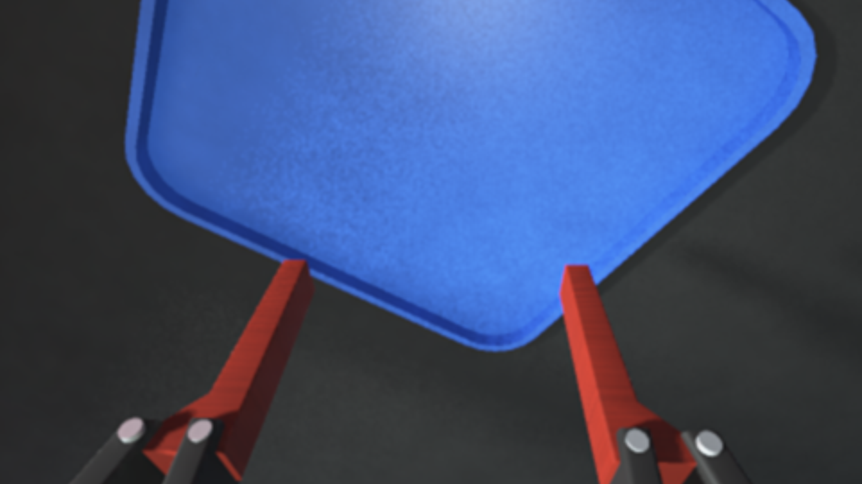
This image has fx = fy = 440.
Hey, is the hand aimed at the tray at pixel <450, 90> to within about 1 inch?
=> Yes.
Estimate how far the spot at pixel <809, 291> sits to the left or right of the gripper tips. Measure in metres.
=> Laterally, the spot at pixel <809, 291> lies away from the gripper tips by 0.251 metres right.
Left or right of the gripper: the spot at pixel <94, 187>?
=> In this image, the spot at pixel <94, 187> sits on the gripper's left.
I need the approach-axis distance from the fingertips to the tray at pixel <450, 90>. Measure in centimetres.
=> Depth-wise, along the approach, the tray at pixel <450, 90> lies in front of the fingers by 13.1 centimetres.
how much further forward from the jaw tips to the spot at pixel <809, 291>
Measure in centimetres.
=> Counting only the direction the gripper points, the spot at pixel <809, 291> is ahead of the jaw tips by 11.9 centimetres.
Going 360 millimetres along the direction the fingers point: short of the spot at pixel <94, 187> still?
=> No.
